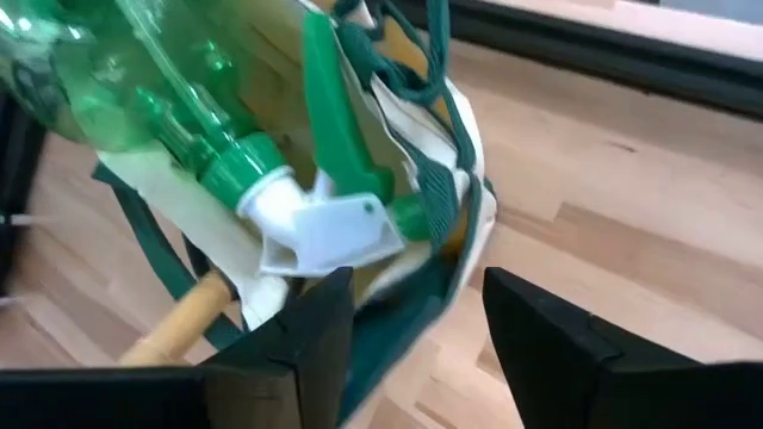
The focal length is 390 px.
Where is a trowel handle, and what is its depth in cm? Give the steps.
Position in the image: (160, 349)
Opposite edges: (167, 315), (193, 343)
Size in the image = sqrt((193 - 167)**2 + (343 - 315)**2) = 38 px
Real size ~ 1.6 cm
Distance from the camera = focal length * real size / size in the image = 390 * 1.6 / 38 = 16.4 cm
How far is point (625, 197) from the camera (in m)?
0.21
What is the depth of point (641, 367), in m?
0.05
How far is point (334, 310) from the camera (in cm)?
7.9
